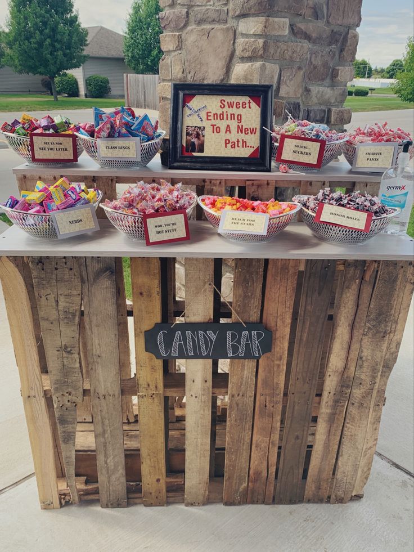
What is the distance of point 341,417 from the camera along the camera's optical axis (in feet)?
4.99

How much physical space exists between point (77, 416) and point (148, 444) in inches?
19.9

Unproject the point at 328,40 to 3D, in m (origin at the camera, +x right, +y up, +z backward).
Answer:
(0.67, 1.29, -2.23)

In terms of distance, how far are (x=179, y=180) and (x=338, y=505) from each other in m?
1.44

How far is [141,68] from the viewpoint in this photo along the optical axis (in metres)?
23.2

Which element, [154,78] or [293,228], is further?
[154,78]

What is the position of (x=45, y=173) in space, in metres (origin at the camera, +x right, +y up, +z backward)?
(-0.58, 0.36, -1.45)

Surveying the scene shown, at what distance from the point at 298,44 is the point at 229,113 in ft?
3.07

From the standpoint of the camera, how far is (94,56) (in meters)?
25.7

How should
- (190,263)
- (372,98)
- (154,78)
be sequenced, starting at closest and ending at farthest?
(190,263)
(154,78)
(372,98)

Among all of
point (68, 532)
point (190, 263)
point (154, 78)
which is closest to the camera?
point (190, 263)

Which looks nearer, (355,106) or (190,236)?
(190,236)

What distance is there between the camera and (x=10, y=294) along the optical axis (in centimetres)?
128

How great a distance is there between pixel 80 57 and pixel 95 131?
2237 cm

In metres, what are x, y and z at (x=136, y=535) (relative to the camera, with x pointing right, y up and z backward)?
(-0.26, -0.95, -1.50)

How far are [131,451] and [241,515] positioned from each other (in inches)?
19.6

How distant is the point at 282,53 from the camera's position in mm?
2055

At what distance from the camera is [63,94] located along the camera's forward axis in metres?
24.1

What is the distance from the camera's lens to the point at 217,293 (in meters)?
1.43

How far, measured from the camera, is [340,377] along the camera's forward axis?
4.79ft

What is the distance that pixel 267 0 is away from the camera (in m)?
1.92

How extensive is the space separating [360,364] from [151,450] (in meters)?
0.83

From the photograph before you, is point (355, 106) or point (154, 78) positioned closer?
point (154, 78)
